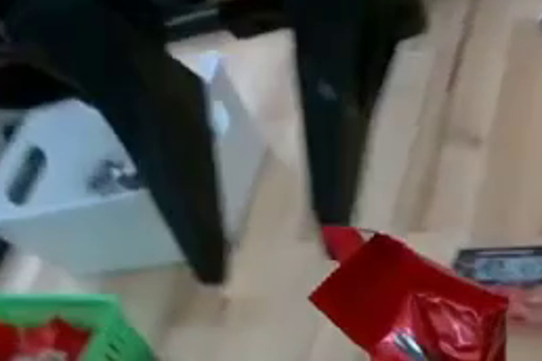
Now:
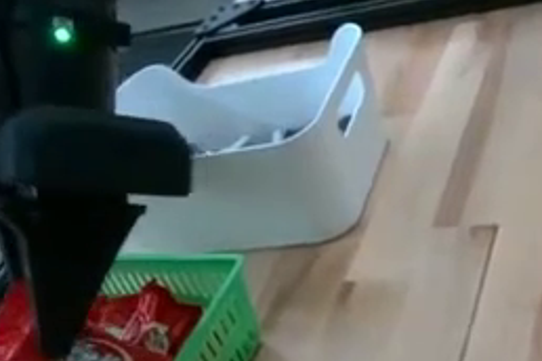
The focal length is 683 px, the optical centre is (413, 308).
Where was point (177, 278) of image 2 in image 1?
[70, 314]
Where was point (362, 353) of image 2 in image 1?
out of view
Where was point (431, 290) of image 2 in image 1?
[286, 306]
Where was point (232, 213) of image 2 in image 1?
[124, 242]
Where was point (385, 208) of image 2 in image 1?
[259, 223]
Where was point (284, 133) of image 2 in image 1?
hidden
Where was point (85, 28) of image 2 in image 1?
moved
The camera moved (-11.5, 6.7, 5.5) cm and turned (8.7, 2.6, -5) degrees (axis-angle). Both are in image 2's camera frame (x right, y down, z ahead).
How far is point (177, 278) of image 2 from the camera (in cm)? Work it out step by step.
Match in image 1: (70, 314)
Lens distortion: small
Without the rotation = (70, 314) rotated by (-8.7, -2.6, 5) degrees = (23, 387)
Shift in x = 23 − 177 = -154 px
Pixels from centre = 23 − 413 = -390 px
Depth = (focal length × move right − pixels from centre × move ahead) ÷ shift = (683 × (-11.5) − (-390) × 5.5) ÷ (-154) = (-7854.5 − (-2145)) ÷ (-154) = -5709.5 ÷ (-154) = 37.1 cm
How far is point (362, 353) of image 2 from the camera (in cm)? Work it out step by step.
Match in image 1: out of view, so can't triangulate
Depth ≈ 36.2 cm
